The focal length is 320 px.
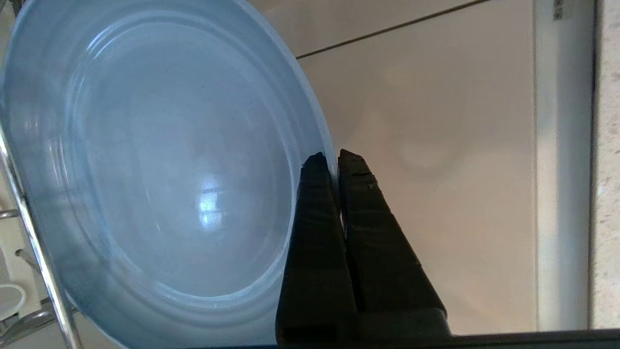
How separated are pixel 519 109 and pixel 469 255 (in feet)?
0.455

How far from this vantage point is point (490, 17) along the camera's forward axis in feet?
0.755

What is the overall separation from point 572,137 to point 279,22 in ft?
1.011

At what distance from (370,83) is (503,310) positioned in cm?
24.8

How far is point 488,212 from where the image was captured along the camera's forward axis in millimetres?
272

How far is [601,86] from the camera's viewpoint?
20.1 cm

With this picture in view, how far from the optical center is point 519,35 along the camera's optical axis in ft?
0.726

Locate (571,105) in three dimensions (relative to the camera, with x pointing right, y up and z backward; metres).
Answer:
(0.178, 0.050, -0.214)

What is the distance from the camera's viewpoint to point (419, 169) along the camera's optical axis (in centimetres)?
30.5

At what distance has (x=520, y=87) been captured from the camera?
23.0 cm

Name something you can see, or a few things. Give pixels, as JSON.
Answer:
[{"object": "pale-blue plate", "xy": [160, 165]}]

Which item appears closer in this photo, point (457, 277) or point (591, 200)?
point (591, 200)

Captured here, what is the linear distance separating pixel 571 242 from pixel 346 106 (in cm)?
22.9

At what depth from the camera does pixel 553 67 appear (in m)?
0.214

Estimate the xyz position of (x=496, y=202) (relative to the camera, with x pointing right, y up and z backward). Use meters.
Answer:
(0.157, -0.020, -0.265)

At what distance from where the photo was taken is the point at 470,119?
0.856 ft

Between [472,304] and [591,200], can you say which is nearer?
[591,200]
